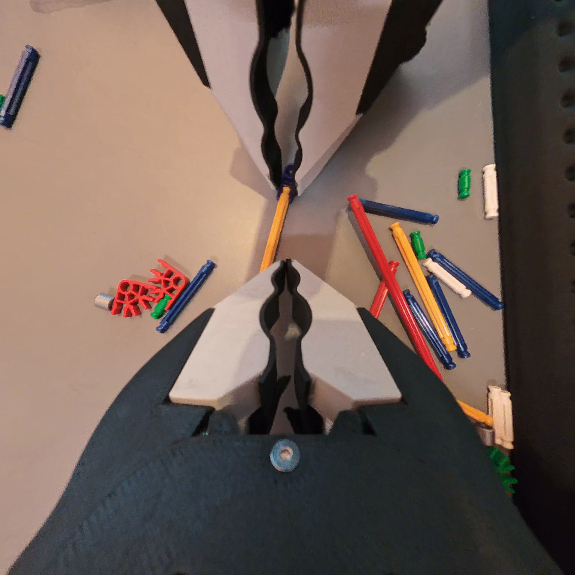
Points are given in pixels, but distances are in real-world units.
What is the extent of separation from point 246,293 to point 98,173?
0.145 meters

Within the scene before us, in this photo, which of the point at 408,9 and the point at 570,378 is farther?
the point at 570,378

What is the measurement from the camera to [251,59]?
3.41 inches

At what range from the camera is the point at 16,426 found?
0.505ft

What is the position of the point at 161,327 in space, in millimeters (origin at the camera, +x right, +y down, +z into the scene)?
(-79, 25, 150)

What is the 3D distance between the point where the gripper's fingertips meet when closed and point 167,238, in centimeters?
8.1

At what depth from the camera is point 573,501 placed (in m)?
0.131

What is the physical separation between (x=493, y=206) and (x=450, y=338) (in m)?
0.088

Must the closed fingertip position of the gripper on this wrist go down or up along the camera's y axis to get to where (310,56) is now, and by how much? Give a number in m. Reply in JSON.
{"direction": "up", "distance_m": 0.062}

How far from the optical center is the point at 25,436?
15.4 cm

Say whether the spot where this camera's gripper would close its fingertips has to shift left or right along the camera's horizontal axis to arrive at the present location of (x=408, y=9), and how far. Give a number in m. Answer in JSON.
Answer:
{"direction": "right", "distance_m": 0.033}

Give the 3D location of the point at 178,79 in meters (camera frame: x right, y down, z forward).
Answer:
(-0.073, -0.140, 0.162)

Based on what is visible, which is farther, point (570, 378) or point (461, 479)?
point (570, 378)

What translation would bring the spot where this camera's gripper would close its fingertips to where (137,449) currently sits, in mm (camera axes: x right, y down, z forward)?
(-33, 51, -98)

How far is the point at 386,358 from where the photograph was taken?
0.244 feet

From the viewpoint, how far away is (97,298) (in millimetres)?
148

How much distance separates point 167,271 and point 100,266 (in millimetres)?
48

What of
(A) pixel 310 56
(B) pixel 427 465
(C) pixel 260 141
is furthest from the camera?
(C) pixel 260 141

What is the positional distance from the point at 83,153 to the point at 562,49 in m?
0.300

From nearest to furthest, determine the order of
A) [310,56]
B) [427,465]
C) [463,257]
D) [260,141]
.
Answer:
[427,465] < [310,56] < [260,141] < [463,257]

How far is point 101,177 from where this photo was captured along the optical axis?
0.526 ft

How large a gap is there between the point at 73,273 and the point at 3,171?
3.30 inches

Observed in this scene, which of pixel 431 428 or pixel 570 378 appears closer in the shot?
pixel 431 428

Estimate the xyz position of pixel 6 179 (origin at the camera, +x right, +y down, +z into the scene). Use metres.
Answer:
(-0.187, -0.072, 0.160)

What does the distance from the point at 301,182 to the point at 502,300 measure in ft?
0.484

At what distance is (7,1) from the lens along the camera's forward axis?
0.165 meters

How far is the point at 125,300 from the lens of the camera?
15.5 centimetres
